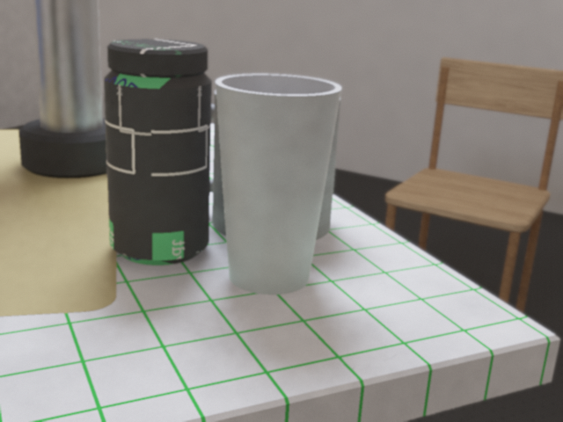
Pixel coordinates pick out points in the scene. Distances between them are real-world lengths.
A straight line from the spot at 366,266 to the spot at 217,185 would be 114 millimeters long.
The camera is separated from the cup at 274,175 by 358 millimeters.
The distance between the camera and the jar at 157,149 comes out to 387 millimeters.
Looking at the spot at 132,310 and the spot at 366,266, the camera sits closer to the spot at 132,310.
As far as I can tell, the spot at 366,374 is 317 millimeters from the camera.
